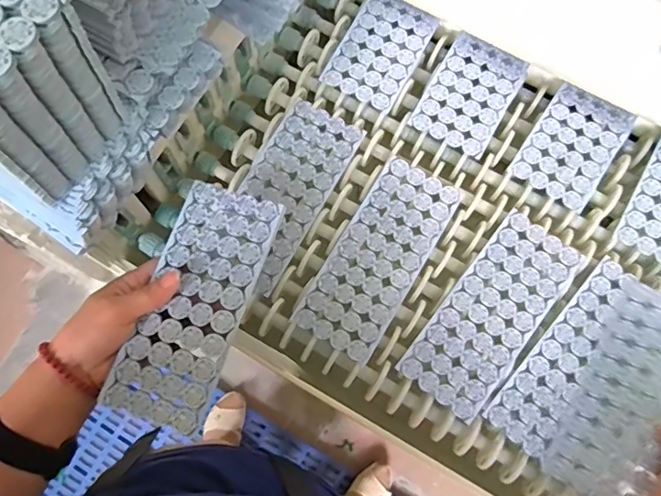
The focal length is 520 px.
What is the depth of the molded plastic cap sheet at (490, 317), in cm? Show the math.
Opposite edges: (551, 234), (430, 399)
Real size ≈ 19.5 cm
Size in the image = √((551 − 430)² + (399 − 234)²) = 205 px
Depth = focal length × real size ÷ size in the image = 520 × 19.5 ÷ 205 = 49.5 cm
